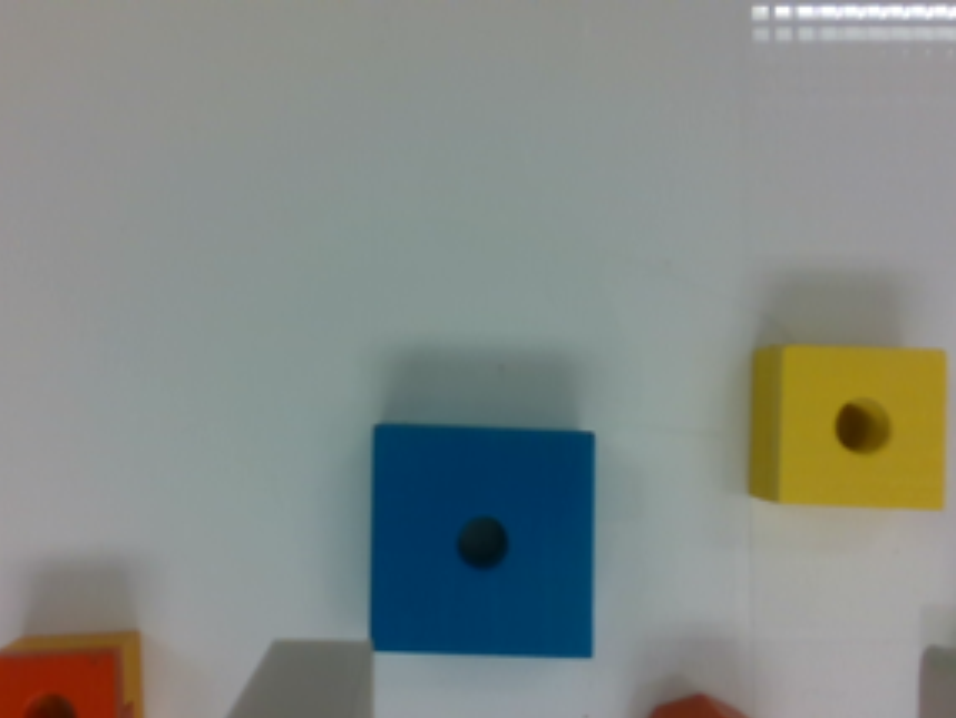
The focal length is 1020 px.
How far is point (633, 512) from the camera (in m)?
0.345
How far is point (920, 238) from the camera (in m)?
0.345
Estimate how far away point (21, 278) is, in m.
0.345
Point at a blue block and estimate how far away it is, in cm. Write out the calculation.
Pixel: (483, 509)
Edges: (479, 654), (486, 430)
Apparent span = √((486 - 479)² + (654 - 430)²) = 224 px
Actual span ≈ 6.9 cm
Depth = focal length · actual span / apparent span = 1020 · 6.9 / 224 = 31.4 cm
